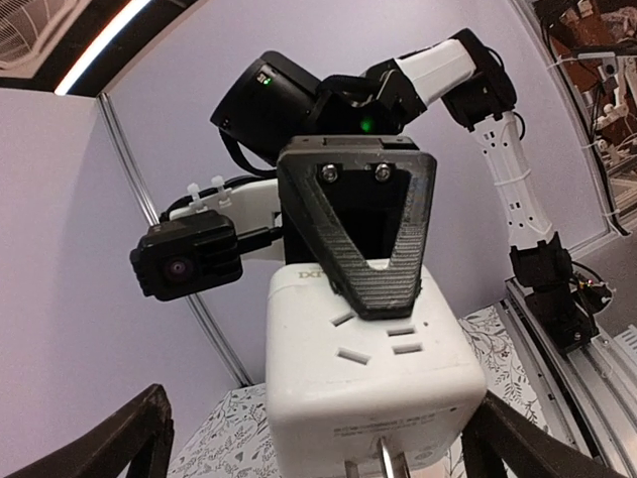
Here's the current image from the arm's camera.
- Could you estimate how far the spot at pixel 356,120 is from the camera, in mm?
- 239 millimetres
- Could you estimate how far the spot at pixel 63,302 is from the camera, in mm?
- 547 millimetres
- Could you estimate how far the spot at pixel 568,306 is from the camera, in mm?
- 432 millimetres
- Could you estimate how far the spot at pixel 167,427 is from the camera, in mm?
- 90 millimetres
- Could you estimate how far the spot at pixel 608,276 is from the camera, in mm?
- 461 millimetres
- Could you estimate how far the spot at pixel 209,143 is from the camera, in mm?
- 783 millimetres
